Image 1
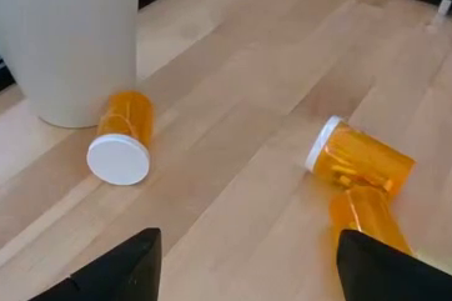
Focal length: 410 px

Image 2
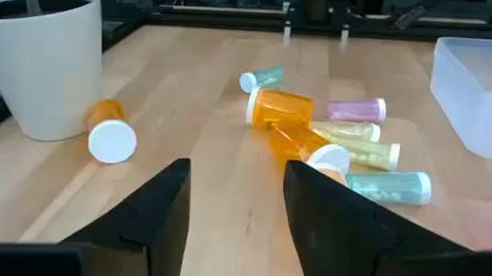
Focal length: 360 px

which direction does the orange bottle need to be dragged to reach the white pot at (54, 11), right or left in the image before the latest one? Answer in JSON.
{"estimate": "left"}
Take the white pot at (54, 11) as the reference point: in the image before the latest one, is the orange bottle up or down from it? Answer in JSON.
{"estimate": "down"}
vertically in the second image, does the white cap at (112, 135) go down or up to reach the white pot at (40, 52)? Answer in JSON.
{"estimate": "up"}
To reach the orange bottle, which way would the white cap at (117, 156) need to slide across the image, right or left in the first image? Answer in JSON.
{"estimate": "right"}
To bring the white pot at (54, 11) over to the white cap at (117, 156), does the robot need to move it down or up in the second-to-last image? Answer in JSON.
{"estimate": "down"}
